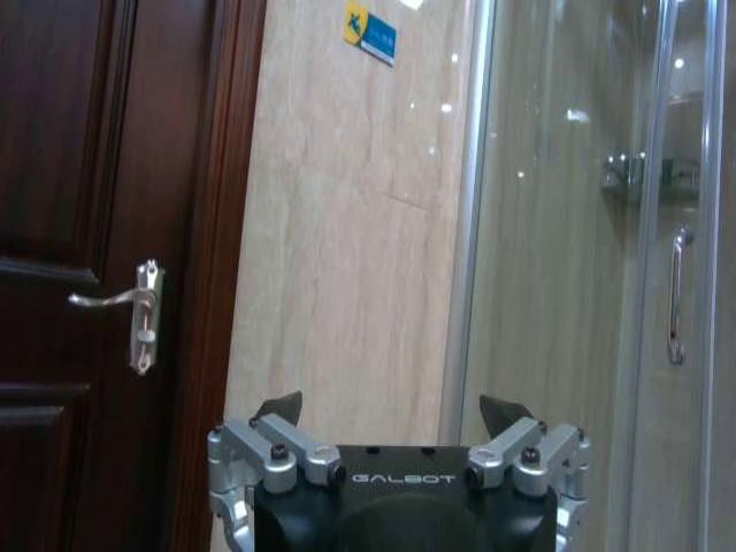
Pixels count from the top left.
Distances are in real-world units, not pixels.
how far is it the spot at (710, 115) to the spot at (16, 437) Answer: Measured in 3D, the distance from the spot at (710, 115) to the spot at (16, 437) is 1.097 metres.
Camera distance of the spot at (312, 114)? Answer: The distance from the camera to the spot at (312, 114) comes out to 0.699 metres.
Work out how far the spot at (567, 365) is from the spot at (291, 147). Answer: The distance of the spot at (567, 365) from the spot at (291, 147) is about 0.578 metres.
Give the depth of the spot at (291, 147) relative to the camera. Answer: The distance from the camera to the spot at (291, 147) comes out to 0.679 metres.
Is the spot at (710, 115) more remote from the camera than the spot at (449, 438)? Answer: no
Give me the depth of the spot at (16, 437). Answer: The range from the camera to the spot at (16, 437) is 0.562 metres.
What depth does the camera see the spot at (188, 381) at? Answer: The spot at (188, 381) has a depth from the camera of 0.583 metres.
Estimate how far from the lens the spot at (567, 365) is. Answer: The z-distance from the camera to the spot at (567, 365) is 0.668 metres.
